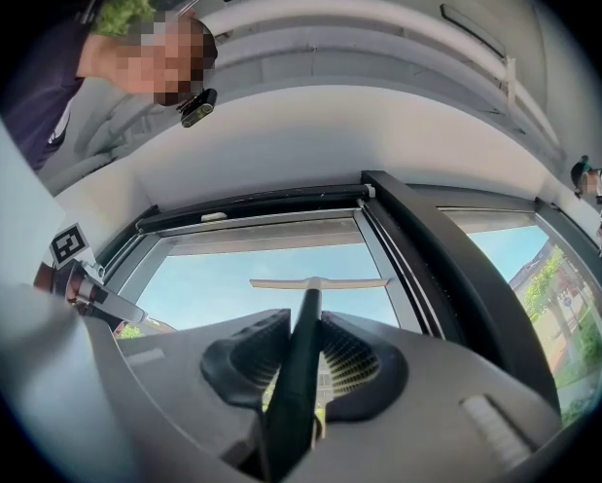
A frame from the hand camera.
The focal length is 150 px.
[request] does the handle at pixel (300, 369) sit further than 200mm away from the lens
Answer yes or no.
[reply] No
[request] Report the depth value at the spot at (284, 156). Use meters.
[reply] Approximately 0.390m.
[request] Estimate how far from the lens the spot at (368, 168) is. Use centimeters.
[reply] I'd estimate 40.5cm.
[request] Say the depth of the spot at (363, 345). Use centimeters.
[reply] 6.2cm.
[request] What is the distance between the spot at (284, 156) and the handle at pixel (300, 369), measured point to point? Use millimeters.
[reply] Close to 453mm.
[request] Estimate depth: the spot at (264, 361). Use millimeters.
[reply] The spot at (264, 361) sits about 72mm away.
